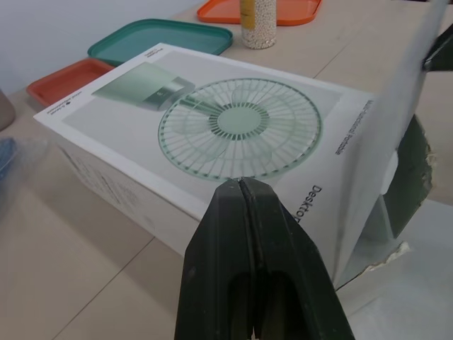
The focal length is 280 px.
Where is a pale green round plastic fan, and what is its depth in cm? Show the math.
Location: (235, 127)
Edge pixels: (159, 133), (321, 124)
Span in pixels = √((321 − 159)² + (133 − 124)²) = 162 px
Real span ≈ 10.7 cm
Depth = focal length × real span ÷ span in pixels = 280 × 10.7 ÷ 162 = 18.5 cm
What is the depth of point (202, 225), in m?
0.068
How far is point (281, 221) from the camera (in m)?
0.068
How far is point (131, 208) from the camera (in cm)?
21.5
